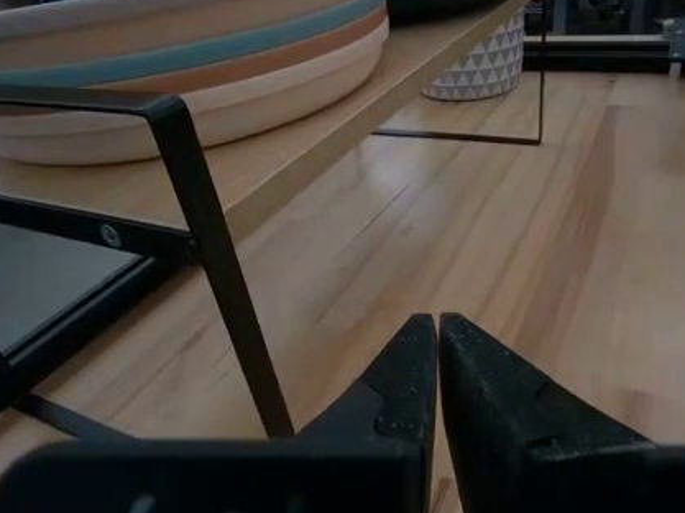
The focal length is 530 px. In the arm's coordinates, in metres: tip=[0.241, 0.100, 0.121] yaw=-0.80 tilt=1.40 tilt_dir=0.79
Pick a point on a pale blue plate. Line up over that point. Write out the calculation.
Pale blue plate: pixel (196, 50)
Spot straight below the gripper: below the image
Gap right in the image ≈ -0.064 m
Gap up in the image ≈ 0.079 m
Image right, in the arm's axes = (cos(yaw), sin(yaw)) = (cos(-0.80), sin(-0.80)) = (0.697, -0.717)
Image up, in the arm's axes = (-sin(yaw), cos(yaw)) = (0.717, 0.697)
Move = gap right · image right + gap up · image up = -0.064 · (0.697, -0.717) + 0.079 · (0.717, 0.697) = (0.012, 0.101) m
New position = tip + move = (0.241, 0.100) + (0.012, 0.101) = (0.253, 0.201) m
Length of the move = √(0.012² + 0.101²) = 0.102 m
Lined up already (within 0.02 m)? 0.102 ≥ 0.02, so no
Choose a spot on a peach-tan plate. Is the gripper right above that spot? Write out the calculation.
Peach-tan plate: pixel (253, 68)
Spot straight below the gripper: below the image
Gap right in the image ≈ -0.051 m
Gap up in the image ≈ 0.087 m
Image right, in the arm's axes = (cos(yaw), sin(yaw)) = (cos(-0.80), sin(-0.80)) = (0.697, -0.717)
Image up, in the arm's axes = (-sin(yaw), cos(yaw)) = (0.717, 0.697)
Move = gap right · image right + gap up · image up = -0.051 · (0.697, -0.717) + 0.087 · (0.717, 0.697) = (0.027, 0.097) m
New position = tip + move = (0.241, 0.100) + (0.027, 0.097) = (0.268, 0.197) m
Length of the move = √(0.027² + 0.097²) = 0.101 m
Lined up (within 0.02 m)? 0.101 ≥ 0.02, so no
